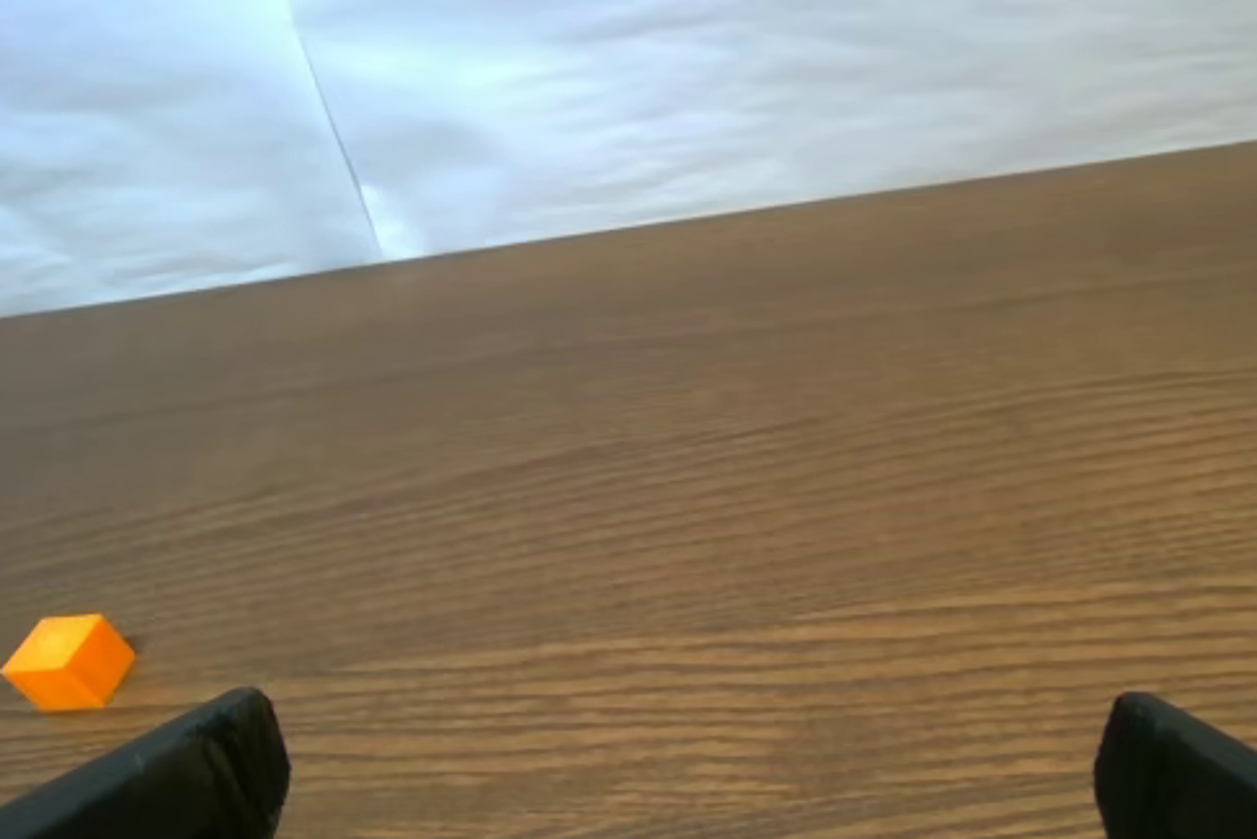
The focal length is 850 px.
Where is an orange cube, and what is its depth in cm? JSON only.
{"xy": [76, 657], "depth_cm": 31.8}
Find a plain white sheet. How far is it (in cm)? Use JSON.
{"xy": [109, 163], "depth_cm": 58.3}
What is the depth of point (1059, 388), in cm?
40.6
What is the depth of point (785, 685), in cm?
29.5
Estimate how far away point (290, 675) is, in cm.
32.9
